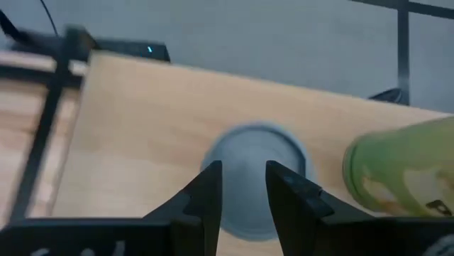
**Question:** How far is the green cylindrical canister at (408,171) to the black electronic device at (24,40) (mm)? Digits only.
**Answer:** 978

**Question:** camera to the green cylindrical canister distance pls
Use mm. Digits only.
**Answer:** 130

